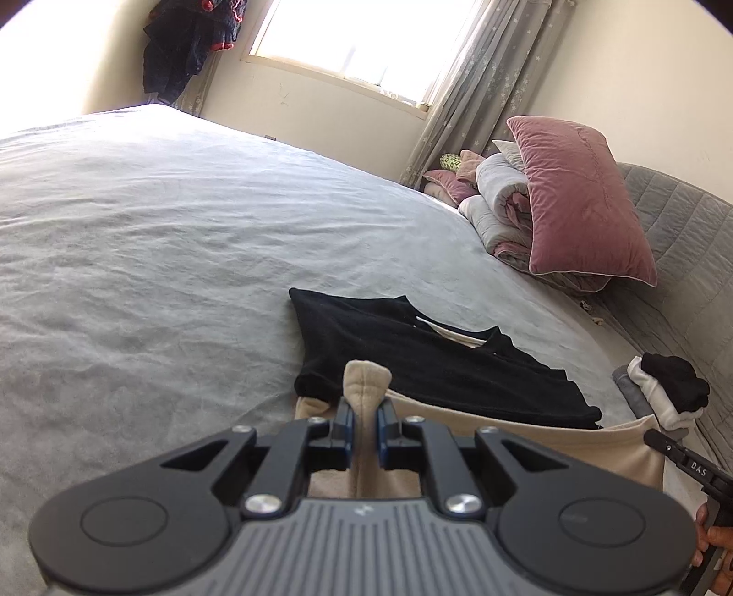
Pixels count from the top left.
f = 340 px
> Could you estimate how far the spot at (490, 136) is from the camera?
2.078 metres
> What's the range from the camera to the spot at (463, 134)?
2.019 metres
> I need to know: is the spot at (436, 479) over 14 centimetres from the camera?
nope
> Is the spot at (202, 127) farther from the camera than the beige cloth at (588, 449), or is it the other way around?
the spot at (202, 127)
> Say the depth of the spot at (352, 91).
1.971 metres
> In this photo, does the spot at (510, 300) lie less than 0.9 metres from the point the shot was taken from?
yep
